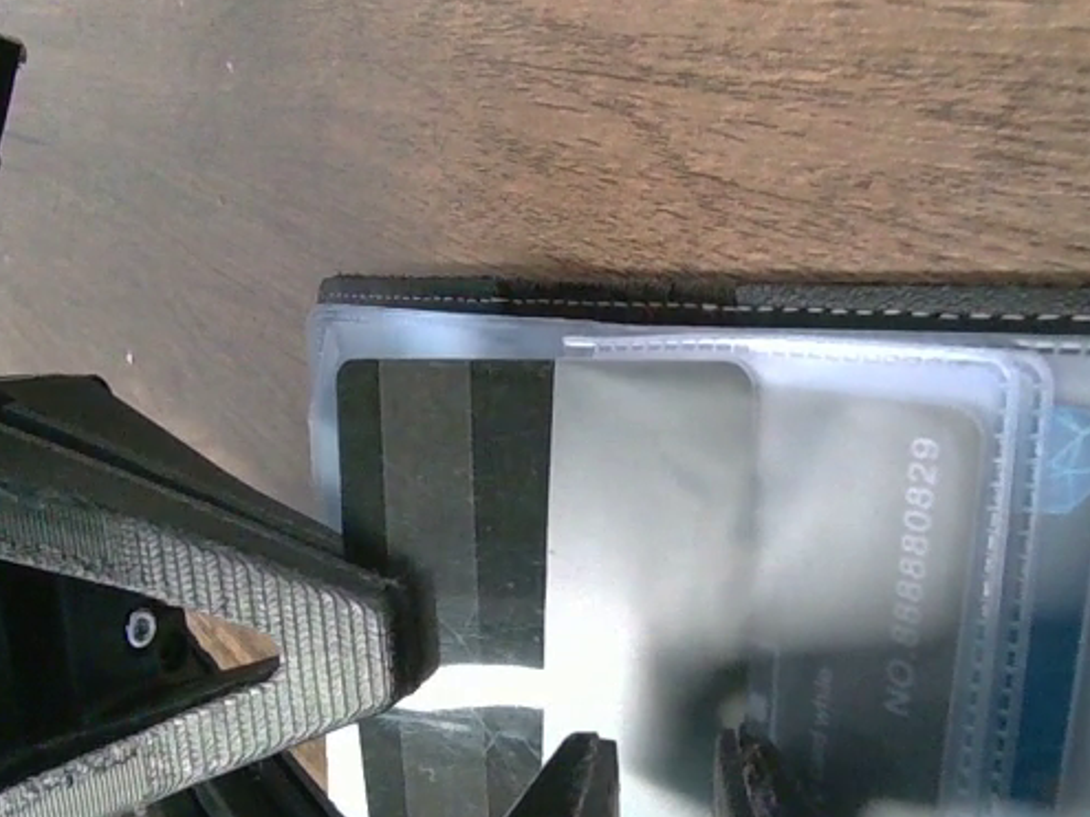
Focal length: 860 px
(1) If a divider is placed between the blue credit card @ column 1077, row 437 and the grey credit card @ column 870, row 525, on which side of it in the image does the blue credit card @ column 1077, row 437 end up, right or left?
Solution: right
(2) If tape were laid horizontally from the left edge of the picture, which would it reach only using more tape, the grey credit card @ column 870, row 525 or the blue credit card @ column 1077, row 437?
Solution: the blue credit card
